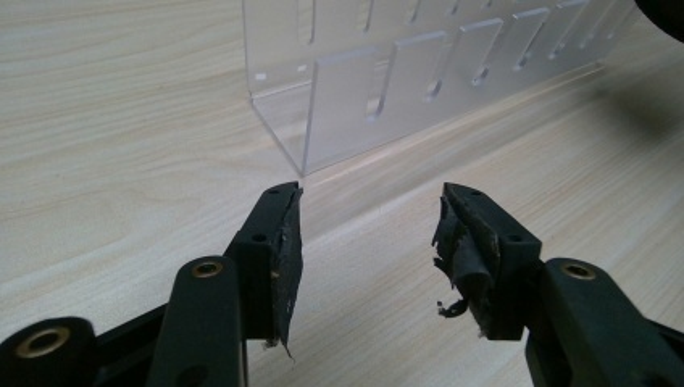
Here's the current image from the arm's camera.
The surface at 442,118 sits 231 millimeters from the camera.
The straight-line distance between the surface at 218,313 and the surface at 442,118 is 205 millimeters.
Comparing the surface at 41,215 with the surface at 218,313, the nearer to the camera is the surface at 218,313.
The camera depth at the surface at 407,118 is 204 millimeters.
